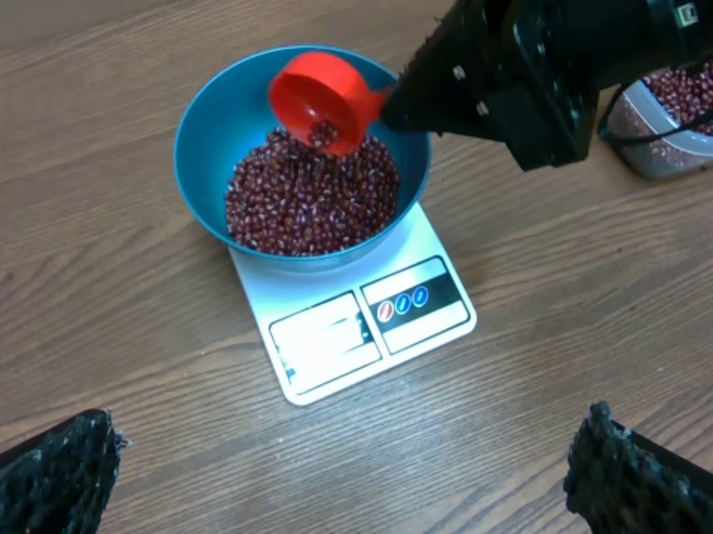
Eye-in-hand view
For this image, determine the depth of the scale at (351, 327). Give it in cm.
35.3 cm
